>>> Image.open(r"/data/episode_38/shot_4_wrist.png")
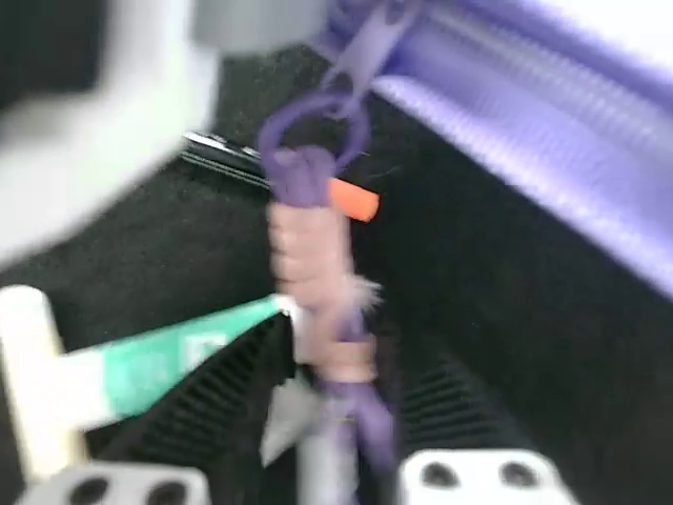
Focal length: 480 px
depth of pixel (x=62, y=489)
approx. 6.7 centimeters
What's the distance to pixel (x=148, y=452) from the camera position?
approx. 7.7 centimeters
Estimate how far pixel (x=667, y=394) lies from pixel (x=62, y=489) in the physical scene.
approx. 16.8 centimeters
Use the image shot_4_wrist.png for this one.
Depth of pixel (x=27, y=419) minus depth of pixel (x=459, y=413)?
approx. 4.1 centimeters
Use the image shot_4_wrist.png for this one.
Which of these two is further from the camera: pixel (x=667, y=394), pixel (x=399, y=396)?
pixel (x=667, y=394)
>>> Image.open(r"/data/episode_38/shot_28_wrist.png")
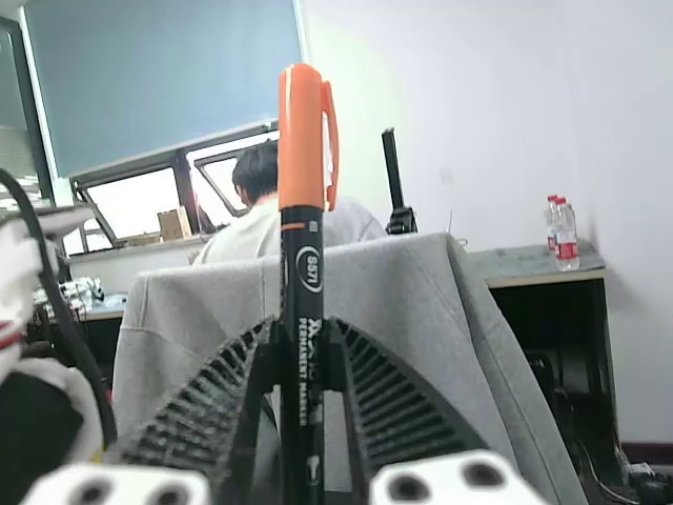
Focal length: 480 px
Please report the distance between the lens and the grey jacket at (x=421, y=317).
approx. 59.0 centimeters
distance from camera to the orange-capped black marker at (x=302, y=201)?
approx. 14.1 centimeters
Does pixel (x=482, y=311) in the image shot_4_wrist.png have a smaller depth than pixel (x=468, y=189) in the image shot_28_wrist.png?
yes
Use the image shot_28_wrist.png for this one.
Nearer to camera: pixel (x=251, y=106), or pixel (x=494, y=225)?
pixel (x=494, y=225)
